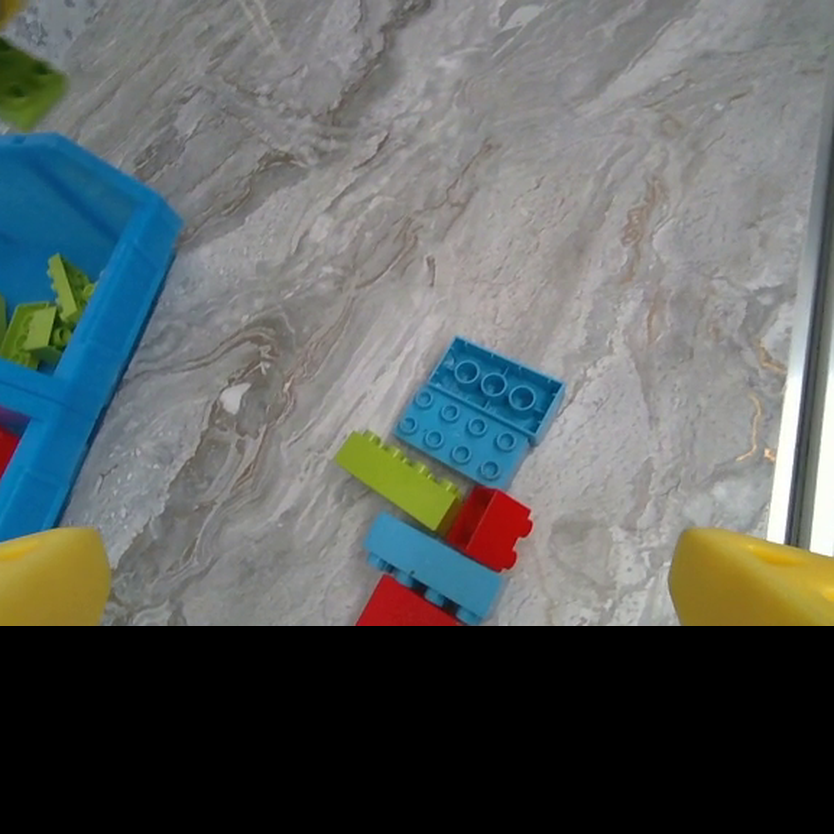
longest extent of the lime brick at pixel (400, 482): 6.5 centimeters
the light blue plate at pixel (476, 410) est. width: 6.4 centimeters
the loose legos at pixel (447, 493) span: 6.5 centimeters
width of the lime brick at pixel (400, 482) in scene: 2.2 centimeters
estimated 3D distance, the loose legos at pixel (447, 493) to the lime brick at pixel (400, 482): 2.4 centimeters
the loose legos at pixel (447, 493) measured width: 2.3 centimeters
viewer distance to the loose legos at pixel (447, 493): 26.6 centimeters
